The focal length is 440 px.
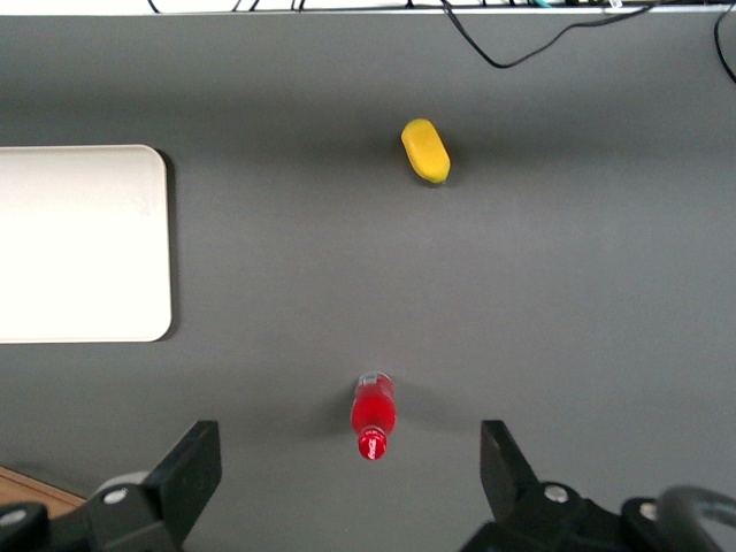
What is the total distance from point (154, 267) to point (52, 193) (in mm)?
173

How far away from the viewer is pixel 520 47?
0.59 m

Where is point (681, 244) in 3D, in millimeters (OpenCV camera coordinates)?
(426, -44, 608)

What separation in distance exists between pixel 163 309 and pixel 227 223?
0.489ft

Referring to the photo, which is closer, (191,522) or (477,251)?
(191,522)

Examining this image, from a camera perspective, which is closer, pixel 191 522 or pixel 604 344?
pixel 191 522

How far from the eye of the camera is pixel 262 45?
0.59m

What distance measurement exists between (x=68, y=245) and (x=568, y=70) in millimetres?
726

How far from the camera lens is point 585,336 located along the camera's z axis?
0.61 meters

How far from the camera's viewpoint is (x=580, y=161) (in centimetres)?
60.2

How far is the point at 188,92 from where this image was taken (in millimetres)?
598

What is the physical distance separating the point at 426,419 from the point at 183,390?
0.34m

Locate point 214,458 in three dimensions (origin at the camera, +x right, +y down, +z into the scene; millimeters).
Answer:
(-51, 58, 141)

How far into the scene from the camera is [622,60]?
59.6cm

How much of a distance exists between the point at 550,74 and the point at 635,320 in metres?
0.36

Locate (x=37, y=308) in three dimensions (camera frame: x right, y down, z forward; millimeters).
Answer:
(-469, 45, 612)

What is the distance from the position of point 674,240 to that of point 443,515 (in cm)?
50.4

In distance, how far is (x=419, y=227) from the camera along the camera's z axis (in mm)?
607

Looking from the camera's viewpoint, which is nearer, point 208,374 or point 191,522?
point 191,522

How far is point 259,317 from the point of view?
0.61 metres

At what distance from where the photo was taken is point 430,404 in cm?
62.1
